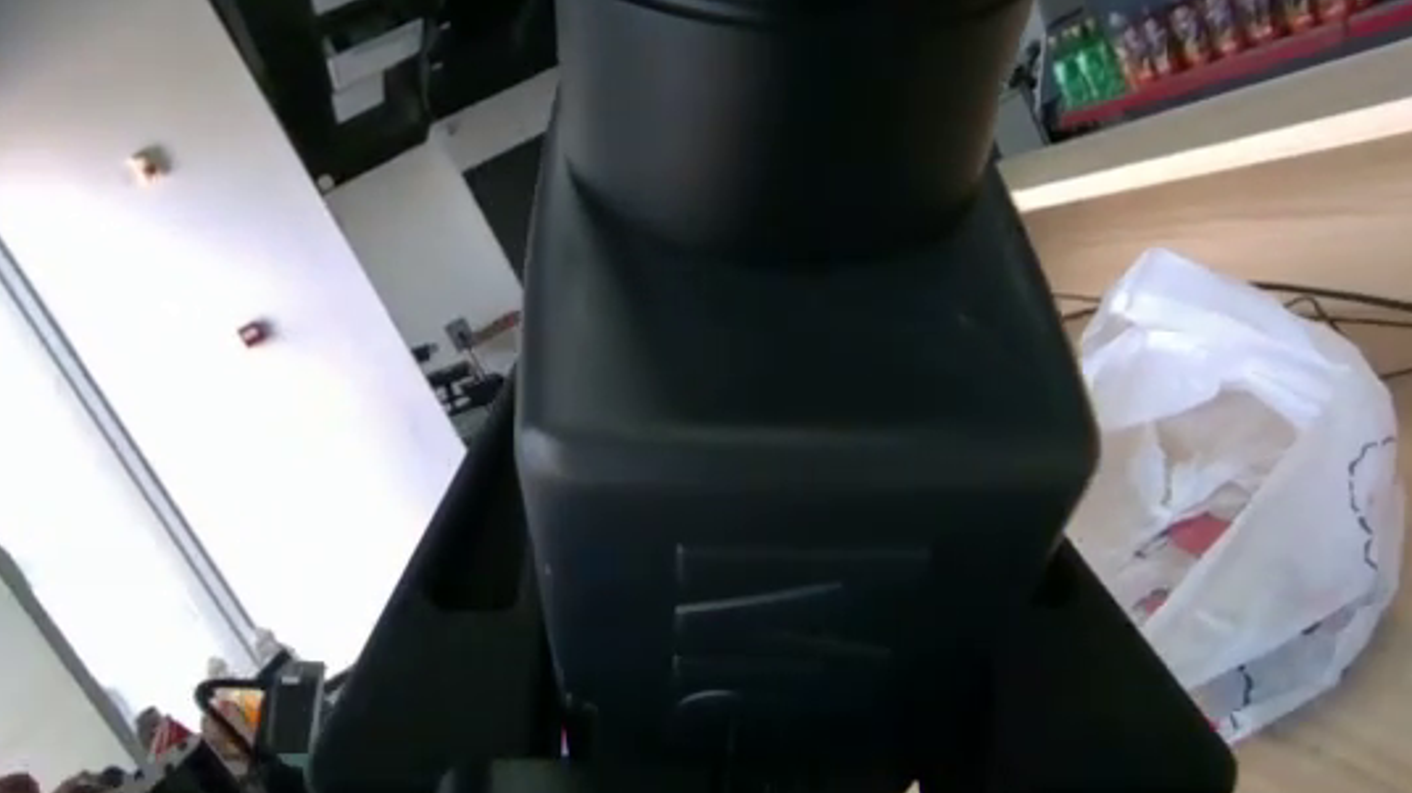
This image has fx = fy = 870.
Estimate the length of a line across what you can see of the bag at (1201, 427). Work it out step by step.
Physical size: about 22.0 cm
Edges: (1104, 300), (1365, 641)
Size in the image = sqrt((1365 - 1104)^2 + (641 - 300)^2) = 429 px
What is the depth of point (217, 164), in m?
3.00
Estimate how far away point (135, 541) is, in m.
3.00
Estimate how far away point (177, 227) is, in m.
2.98
